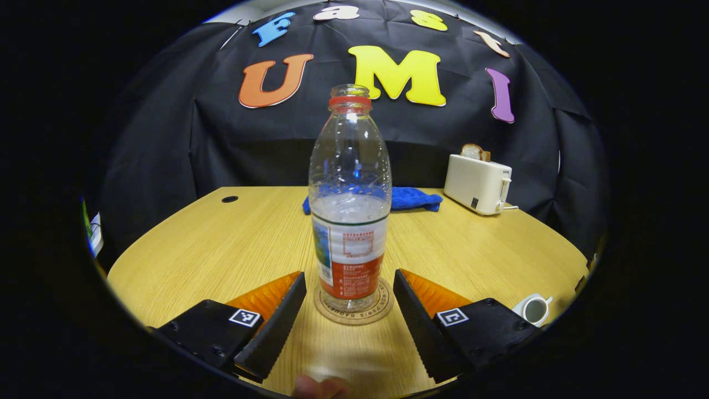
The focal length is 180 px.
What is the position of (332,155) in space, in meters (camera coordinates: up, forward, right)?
(0.031, 0.098, -0.012)

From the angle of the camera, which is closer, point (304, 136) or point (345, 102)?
point (345, 102)

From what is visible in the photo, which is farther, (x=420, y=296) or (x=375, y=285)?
(x=375, y=285)

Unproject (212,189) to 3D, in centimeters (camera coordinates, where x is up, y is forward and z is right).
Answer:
(6.3, 55.4, -57.5)

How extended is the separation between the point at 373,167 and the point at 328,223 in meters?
0.046

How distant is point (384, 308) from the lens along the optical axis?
14.1cm

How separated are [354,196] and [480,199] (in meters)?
0.406

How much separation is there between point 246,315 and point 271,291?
0.132 ft

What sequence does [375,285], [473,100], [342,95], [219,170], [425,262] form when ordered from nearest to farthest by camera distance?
[342,95] → [375,285] → [425,262] → [473,100] → [219,170]

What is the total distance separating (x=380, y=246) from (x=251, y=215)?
318mm

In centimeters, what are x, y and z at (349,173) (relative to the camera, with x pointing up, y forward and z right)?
(1.9, 9.9, -0.2)

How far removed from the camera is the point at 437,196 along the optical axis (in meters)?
0.393

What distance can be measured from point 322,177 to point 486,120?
2.317ft

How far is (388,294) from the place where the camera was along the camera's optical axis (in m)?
0.158

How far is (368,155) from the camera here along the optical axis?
0.100m

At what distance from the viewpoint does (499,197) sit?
1.100 ft

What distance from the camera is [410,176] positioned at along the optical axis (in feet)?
1.795

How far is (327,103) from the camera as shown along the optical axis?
45.6cm

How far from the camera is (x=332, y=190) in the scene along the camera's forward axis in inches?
3.97

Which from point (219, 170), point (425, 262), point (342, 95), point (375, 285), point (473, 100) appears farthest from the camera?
point (219, 170)

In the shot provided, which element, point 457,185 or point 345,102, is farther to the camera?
point 457,185

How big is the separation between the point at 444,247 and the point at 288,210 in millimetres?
318

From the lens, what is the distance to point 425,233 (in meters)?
0.292
